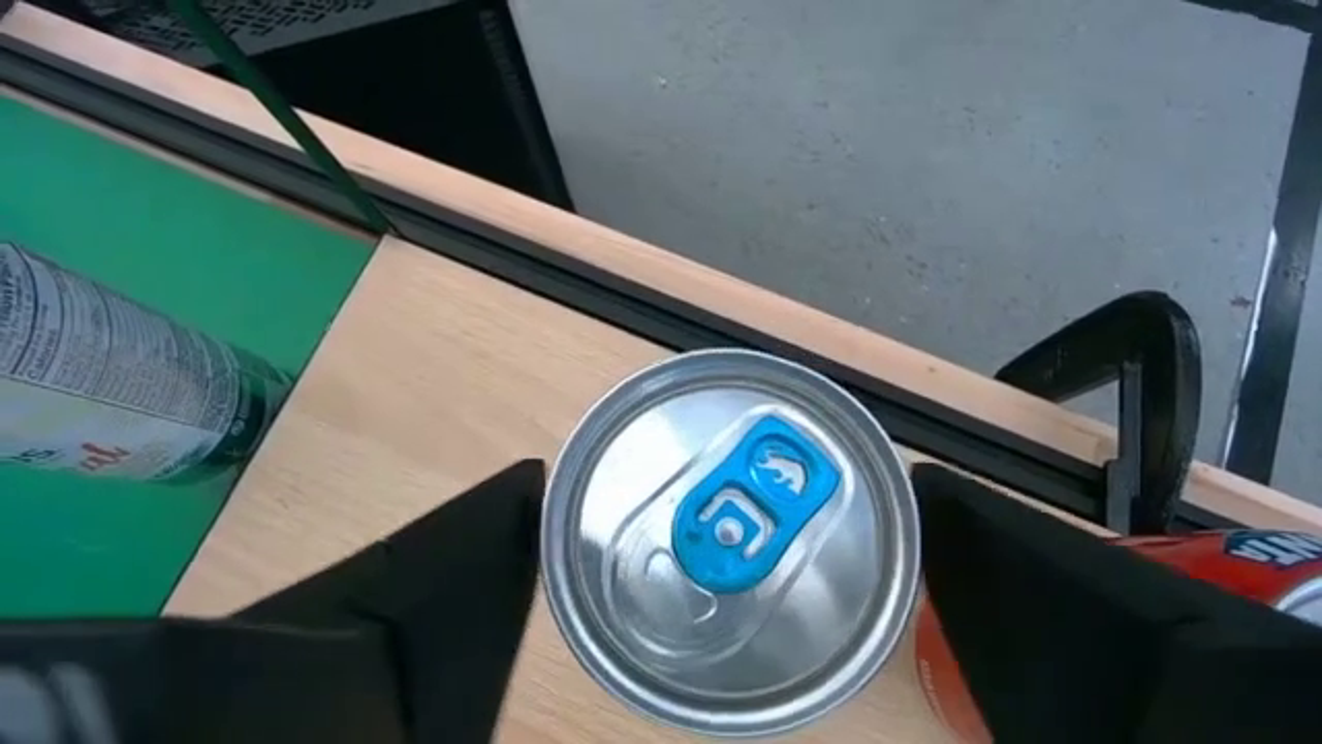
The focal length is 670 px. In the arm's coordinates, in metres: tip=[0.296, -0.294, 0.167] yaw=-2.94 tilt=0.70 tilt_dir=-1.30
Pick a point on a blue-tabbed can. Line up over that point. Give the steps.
Blue-tabbed can: at (728, 542)
Going straight down, the gripper lands at: (732, 490)
Gap right in the image ~ -0.001 m
Gap up in the image ~ -0.010 m
Image right, in the arm's axes = (cos(yaw), sin(yaw)) = (cos(-2.94), sin(-2.94)) = (-0.980, -0.200)
Image up, in the arm's axes = (-sin(yaw), cos(yaw)) = (0.200, -0.980)
Move = gap right * image right + gap up * image up = -0.001 * (-0.980, -0.200) + (-0.010) * (0.200, -0.980) = (-0.001, 0.010) m
Target = tip + move = (0.296, -0.294) + (-0.001, 0.010) = (0.295, -0.284) m
Distance to move = sqrt((-0.001)**2 + 0.010**2) = 0.010 m
Already lined up (within 0.02 m)? 0.010 < 0.02, so yes
